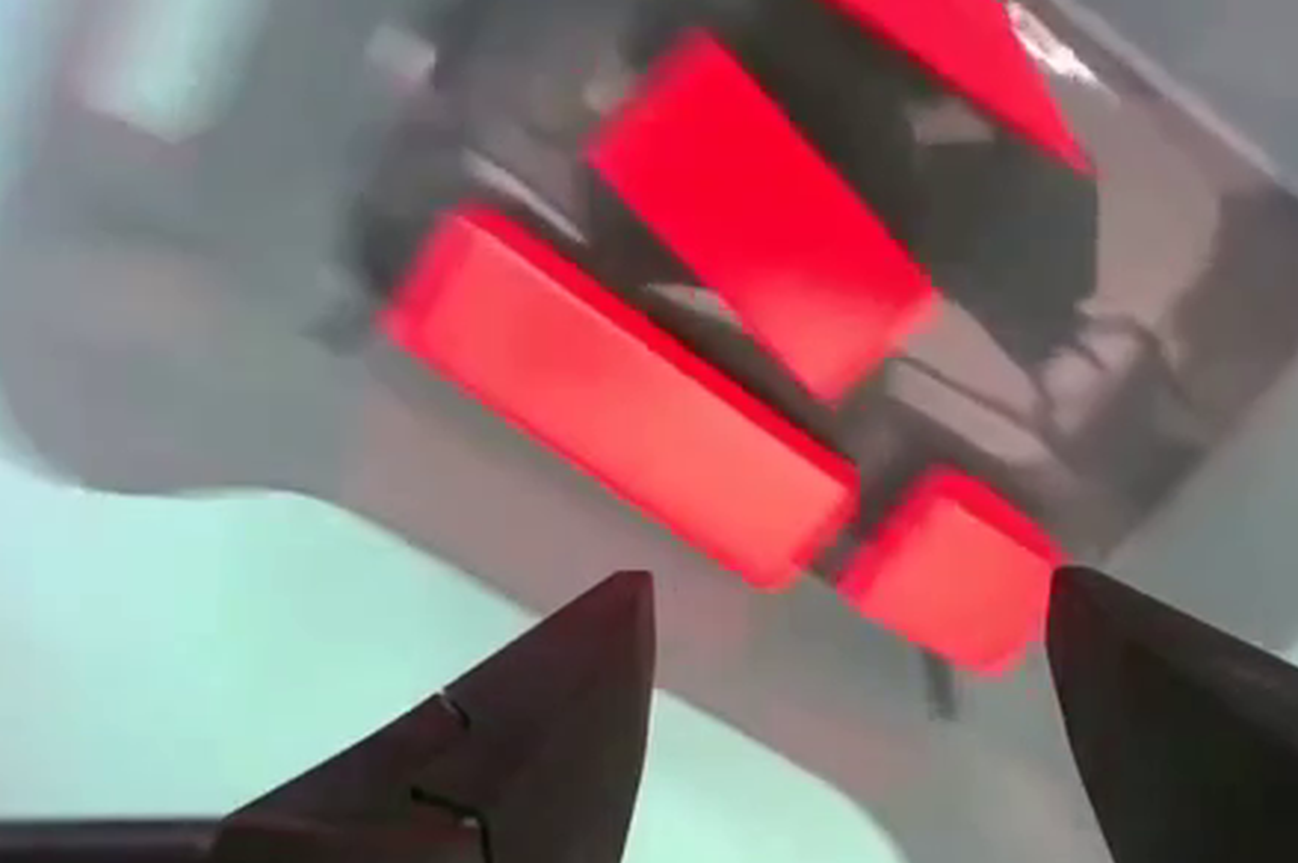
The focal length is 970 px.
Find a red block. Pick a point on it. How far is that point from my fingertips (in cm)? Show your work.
Where the fingertips would meet: at (877, 627), depth ≈ 10.9 cm
Red block: at (504, 314), depth ≈ 18.0 cm
Forward = object depth - fingertip depth = 18.0 - 10.9 = 7.1 cm
Right of the fingertips ≈ -6.3 cm
Down from the fingertips ≈ -4.6 cm
Total distance = √(forward² + right² + down²) = √(7.1² + (-6.3)² + (-4.6)²) = 10.5 cm
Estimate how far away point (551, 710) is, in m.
0.07
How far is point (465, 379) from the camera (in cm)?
18.4
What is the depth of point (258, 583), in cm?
22.6
